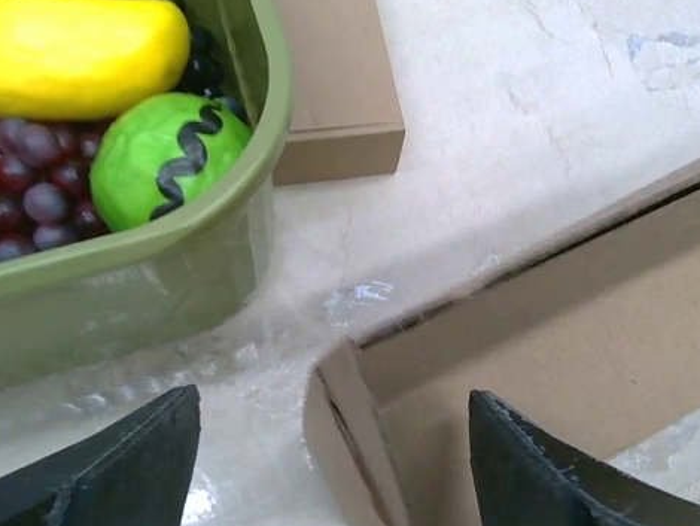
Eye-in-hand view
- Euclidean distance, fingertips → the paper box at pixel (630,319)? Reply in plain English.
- Around 10.3cm to the paper box at pixel (630,319).
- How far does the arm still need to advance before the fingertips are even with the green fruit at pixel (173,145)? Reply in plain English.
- 13.3cm forward.
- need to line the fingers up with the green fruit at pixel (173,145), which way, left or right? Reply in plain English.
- Left, no doubt.
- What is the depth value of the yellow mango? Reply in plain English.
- Somewhere near 28.0cm.
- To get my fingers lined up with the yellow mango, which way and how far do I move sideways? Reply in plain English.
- That's 14.9cm left.
